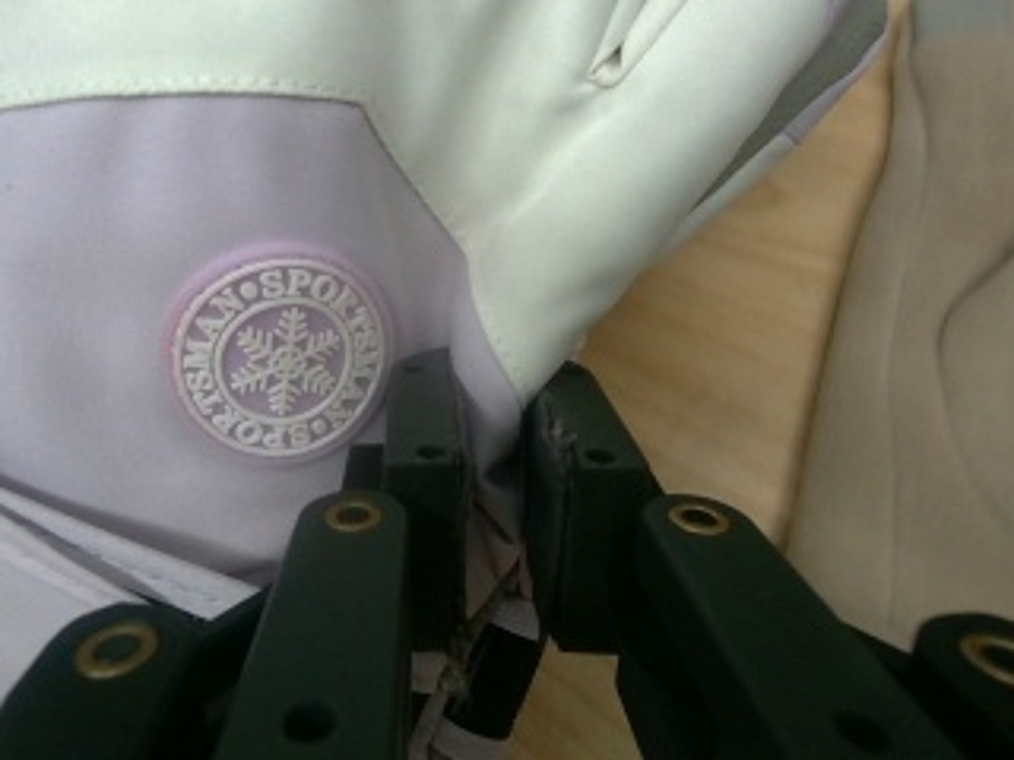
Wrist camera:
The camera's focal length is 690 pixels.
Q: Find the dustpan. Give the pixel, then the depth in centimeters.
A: I can't find the dustpan in this picture.
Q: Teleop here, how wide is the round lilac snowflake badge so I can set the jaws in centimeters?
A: 2.9 cm.
